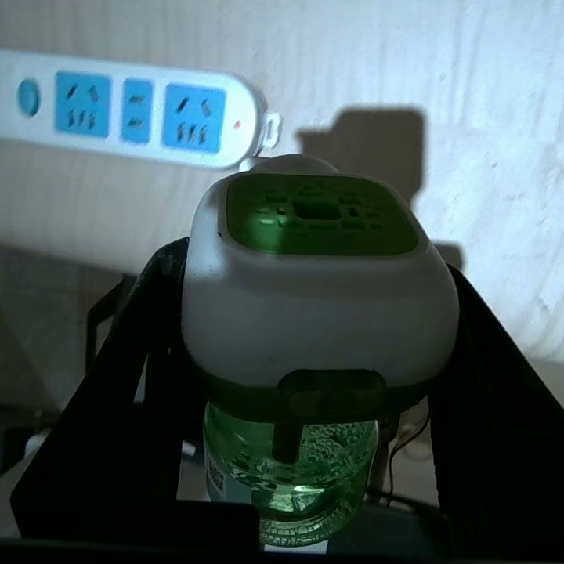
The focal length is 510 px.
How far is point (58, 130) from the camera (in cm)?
31.5
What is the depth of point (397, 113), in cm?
29.1
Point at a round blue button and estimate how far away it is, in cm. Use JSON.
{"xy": [27, 95], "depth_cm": 31.6}
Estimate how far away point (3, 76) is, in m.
0.320
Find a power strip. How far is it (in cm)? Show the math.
Position in the image: (184, 116)
Edges: (120, 155), (132, 64)
Span in the image = sqrt((132 - 120)^2 + (155 - 64)^2) = 92 px
Actual span ≈ 5.5 cm
Distance from the camera = focal length * actual span / span in the image = 510 * 5.5 / 92 = 30.5 cm
